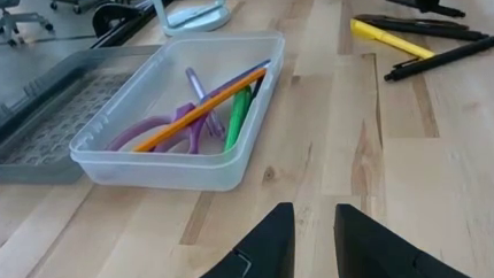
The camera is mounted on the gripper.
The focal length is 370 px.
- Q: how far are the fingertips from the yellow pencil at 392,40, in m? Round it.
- 0.35 m
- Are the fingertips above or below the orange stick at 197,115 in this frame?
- below
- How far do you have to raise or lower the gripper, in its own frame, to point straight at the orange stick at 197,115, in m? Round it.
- down: 0.02 m
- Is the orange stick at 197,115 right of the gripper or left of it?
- left
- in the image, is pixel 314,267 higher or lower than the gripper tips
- lower
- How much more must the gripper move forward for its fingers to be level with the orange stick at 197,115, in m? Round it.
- 0.21 m
